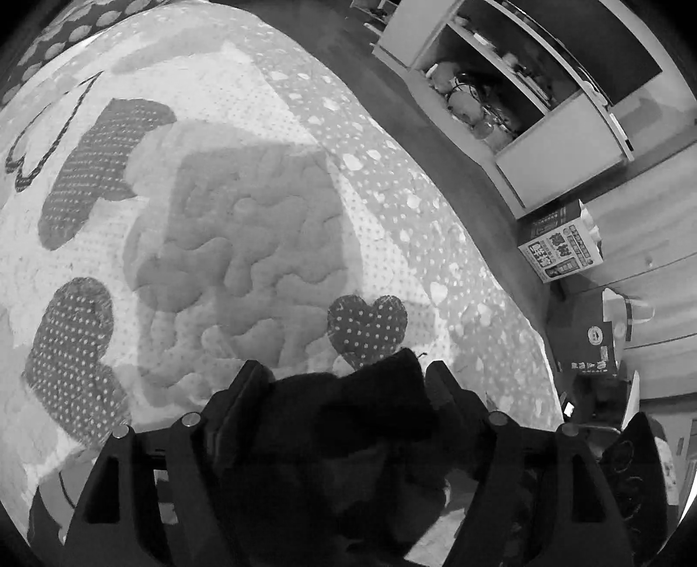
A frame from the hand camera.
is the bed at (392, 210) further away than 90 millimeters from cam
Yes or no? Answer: yes
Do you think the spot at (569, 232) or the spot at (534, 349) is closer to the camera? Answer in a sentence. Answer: Out of the spot at (569, 232) and the spot at (534, 349), closest to the camera is the spot at (534, 349).
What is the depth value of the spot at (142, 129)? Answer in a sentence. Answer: The distance between the lens and the spot at (142, 129) is 106 millimeters.
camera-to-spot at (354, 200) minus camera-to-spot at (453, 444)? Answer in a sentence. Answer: The additional distance from the camera to the spot at (354, 200), beyond the spot at (453, 444), is 72 millimeters.
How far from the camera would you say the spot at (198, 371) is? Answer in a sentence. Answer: As far as I can tell, the spot at (198, 371) is 104 millimeters from the camera.
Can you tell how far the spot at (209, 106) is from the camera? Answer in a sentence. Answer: The distance from the camera to the spot at (209, 106) is 122 millimeters.
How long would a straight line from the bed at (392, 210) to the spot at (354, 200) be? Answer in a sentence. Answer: The Euclidean distance from the bed at (392, 210) to the spot at (354, 200) measures 26 millimeters.
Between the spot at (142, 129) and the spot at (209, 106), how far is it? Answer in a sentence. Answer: The spot at (142, 129) lies at a distance from the spot at (209, 106) of about 46 millimeters.
